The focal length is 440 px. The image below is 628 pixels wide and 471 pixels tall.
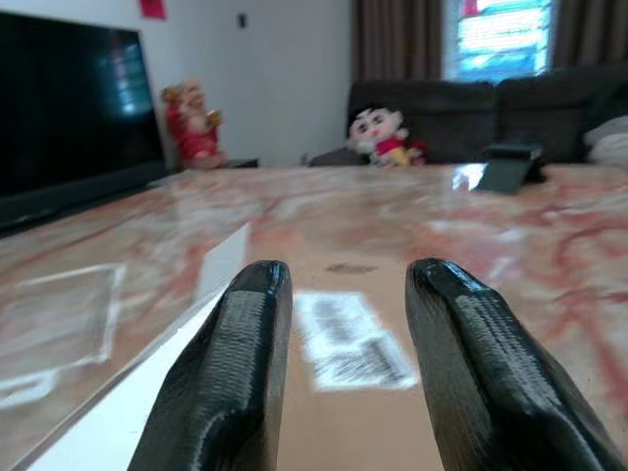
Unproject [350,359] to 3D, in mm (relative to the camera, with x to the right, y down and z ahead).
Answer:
(19, 64, 225)

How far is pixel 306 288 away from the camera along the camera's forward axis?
0.30 meters

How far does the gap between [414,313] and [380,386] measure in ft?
0.40

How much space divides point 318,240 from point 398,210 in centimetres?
14.8

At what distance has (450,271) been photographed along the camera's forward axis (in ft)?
0.29

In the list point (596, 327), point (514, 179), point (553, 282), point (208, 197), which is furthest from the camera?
point (208, 197)

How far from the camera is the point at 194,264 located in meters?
0.47

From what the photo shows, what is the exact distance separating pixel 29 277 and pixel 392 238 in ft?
1.30

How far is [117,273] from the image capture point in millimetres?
458

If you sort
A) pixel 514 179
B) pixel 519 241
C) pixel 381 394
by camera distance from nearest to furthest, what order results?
pixel 381 394 → pixel 519 241 → pixel 514 179

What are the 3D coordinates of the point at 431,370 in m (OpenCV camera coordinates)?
(0.023, 0.026, 0.083)

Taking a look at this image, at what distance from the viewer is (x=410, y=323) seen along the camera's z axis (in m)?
0.10

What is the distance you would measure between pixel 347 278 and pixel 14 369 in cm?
24.0

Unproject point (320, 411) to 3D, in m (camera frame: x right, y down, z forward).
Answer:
(0.003, 0.077, 0.189)

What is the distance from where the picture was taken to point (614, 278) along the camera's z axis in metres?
0.35

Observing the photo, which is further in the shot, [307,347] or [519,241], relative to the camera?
[519,241]

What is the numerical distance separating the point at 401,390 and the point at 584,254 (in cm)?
29.4

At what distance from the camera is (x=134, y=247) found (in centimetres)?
54.0

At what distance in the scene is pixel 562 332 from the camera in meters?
0.29

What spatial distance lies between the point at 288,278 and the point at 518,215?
0.50 meters

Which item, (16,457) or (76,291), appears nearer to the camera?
(16,457)

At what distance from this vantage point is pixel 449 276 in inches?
3.29
